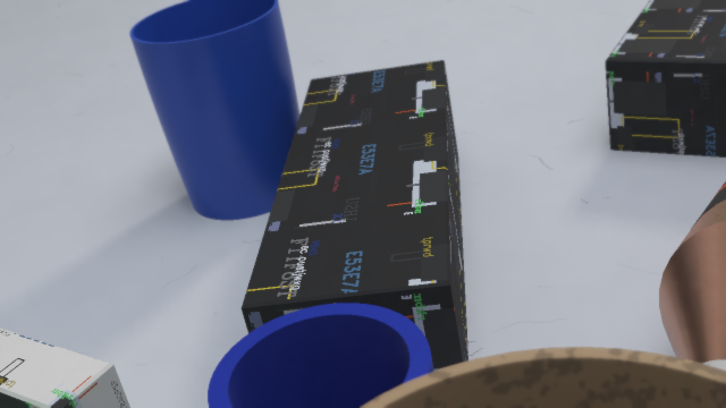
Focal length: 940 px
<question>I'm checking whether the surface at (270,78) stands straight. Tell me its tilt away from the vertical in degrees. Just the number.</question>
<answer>2</answer>
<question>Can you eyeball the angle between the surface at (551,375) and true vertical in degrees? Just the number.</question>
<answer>2</answer>
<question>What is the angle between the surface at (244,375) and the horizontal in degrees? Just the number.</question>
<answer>90</answer>
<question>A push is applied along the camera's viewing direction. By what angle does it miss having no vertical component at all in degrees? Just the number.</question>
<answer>28</answer>
